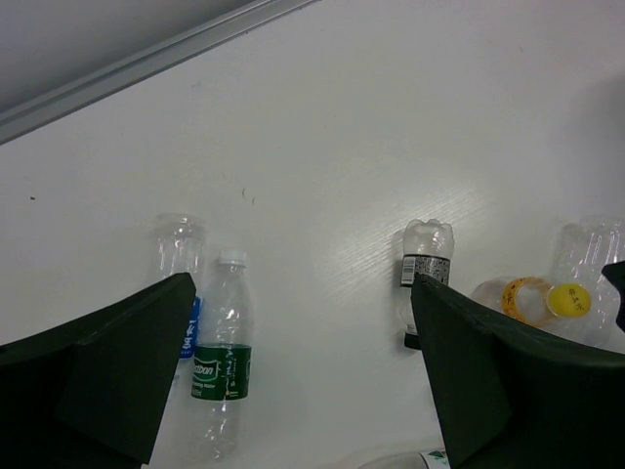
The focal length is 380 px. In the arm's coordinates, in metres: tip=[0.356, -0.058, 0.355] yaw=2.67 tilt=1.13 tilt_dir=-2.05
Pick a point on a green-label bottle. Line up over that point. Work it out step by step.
Green-label bottle: pixel (223, 362)
Where the gripper would land: (307, 320)
Error right in the picture: about -0.091 m
Error up in the picture: about -0.046 m
Picture right, in the arm's axes = (cos(yaw), sin(yaw)) = (cos(2.67), sin(2.67)) = (-0.891, 0.454)
Picture up, in the arm's axes = (-sin(yaw), cos(yaw)) = (-0.454, -0.891)
Move = error right * picture right + error up * picture up = -0.091 * (-0.891, 0.454) + (-0.046) * (-0.454, -0.891) = (0.102, 0.000) m
Goal = tip + move = (0.356, -0.058) + (0.102, 0.000) = (0.458, -0.058) m
Distance to move = sqrt(0.102^2 + 0.000^2) = 0.102 m
Lined up before the move (within 0.02 m)? 0.102 >= 0.02, so no
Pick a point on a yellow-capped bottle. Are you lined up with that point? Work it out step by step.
Yellow-capped bottle: pixel (562, 298)
Where the gripper would land: (307, 320)
Error right in the picture: about 0.241 m
Error up in the picture: about 0.010 m
Picture right, in the arm's axes = (cos(yaw), sin(yaw)) = (cos(2.67), sin(2.67)) = (-0.891, 0.454)
Picture up, in the arm's axes = (-sin(yaw), cos(yaw)) = (-0.454, -0.891)
Move = error right * picture right + error up * picture up = 0.241 * (-0.891, 0.454) + 0.010 * (-0.454, -0.891) = (-0.219, 0.101) m
Goal = tip + move = (0.356, -0.058) + (-0.219, 0.101) = (0.137, 0.043) m
Distance to move = sqrt((-0.219)^2 + 0.101^2) = 0.241 m
Lined up (within 0.02 m)? 0.241 >= 0.02, so no
